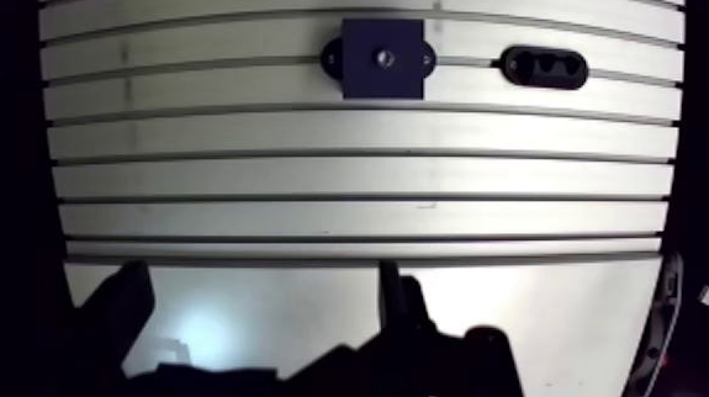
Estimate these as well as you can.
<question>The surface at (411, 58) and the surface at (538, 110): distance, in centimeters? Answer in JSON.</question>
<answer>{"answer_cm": 18.2}</answer>
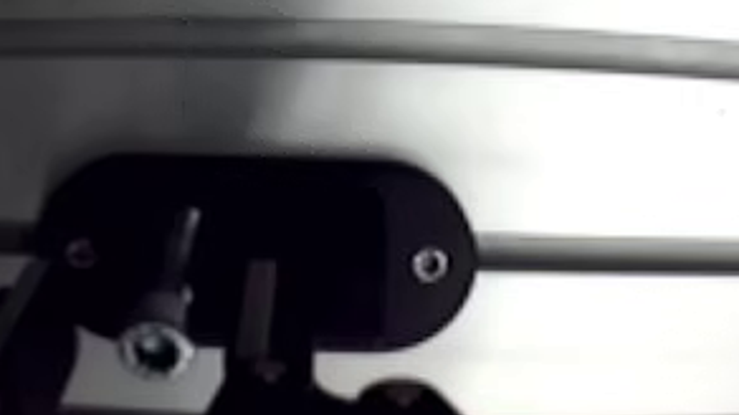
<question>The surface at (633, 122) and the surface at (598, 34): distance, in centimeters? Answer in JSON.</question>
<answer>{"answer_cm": 2.3}</answer>
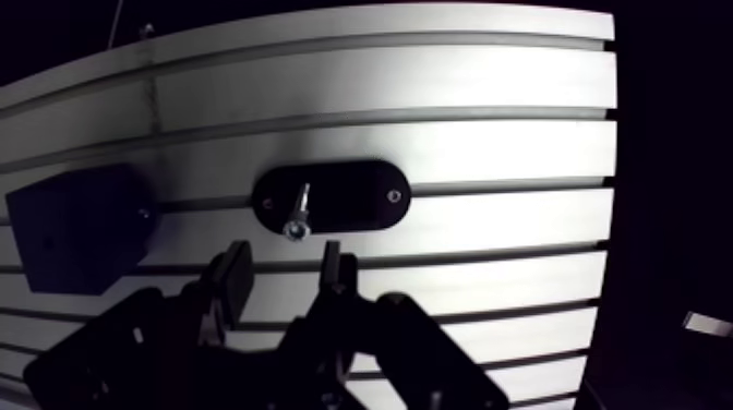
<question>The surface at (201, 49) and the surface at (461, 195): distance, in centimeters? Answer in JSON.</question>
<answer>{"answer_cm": 20.2}</answer>
